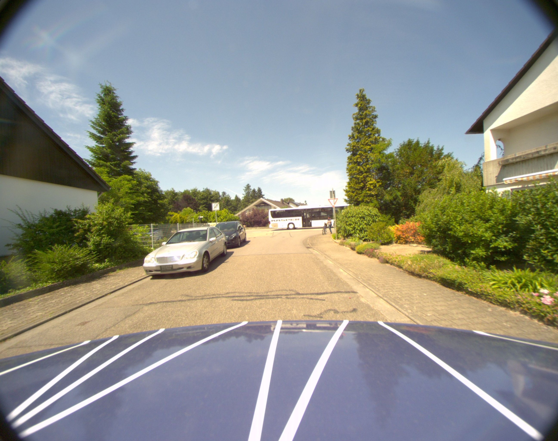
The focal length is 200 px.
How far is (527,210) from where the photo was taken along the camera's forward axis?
3740mm

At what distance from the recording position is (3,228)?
6183mm

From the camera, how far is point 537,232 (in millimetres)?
3531

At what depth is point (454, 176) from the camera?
11073 mm

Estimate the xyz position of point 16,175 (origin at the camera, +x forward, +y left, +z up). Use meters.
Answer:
(6.45, 8.68, 1.55)

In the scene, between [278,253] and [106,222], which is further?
[278,253]

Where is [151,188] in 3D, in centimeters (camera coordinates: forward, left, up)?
(2676, 1761, 468)

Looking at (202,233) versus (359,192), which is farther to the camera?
(359,192)

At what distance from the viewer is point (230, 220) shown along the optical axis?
42644 mm

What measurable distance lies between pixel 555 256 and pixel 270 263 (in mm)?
6642

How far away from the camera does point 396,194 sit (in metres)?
14.8

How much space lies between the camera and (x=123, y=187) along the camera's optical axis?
12940 millimetres

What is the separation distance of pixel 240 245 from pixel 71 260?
8.90 meters

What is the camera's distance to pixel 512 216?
156 inches

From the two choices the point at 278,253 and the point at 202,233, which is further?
the point at 278,253

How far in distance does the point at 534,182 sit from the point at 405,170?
7370mm

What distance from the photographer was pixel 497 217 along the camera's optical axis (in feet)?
13.8

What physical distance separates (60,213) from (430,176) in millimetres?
22330

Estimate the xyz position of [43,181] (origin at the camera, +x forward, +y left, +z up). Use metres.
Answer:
(7.20, 8.69, 1.50)

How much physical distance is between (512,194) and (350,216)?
23.8 feet

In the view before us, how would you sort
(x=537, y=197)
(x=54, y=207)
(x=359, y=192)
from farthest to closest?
(x=359, y=192) → (x=54, y=207) → (x=537, y=197)

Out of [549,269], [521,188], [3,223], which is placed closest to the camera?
[549,269]

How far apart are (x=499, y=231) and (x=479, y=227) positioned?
0.33m
